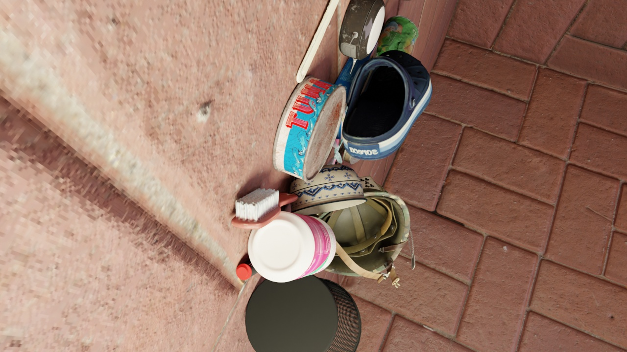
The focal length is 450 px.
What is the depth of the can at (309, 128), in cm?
57.4
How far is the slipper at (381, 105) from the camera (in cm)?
65.6
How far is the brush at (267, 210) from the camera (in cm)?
54.4
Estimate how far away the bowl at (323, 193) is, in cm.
66.2
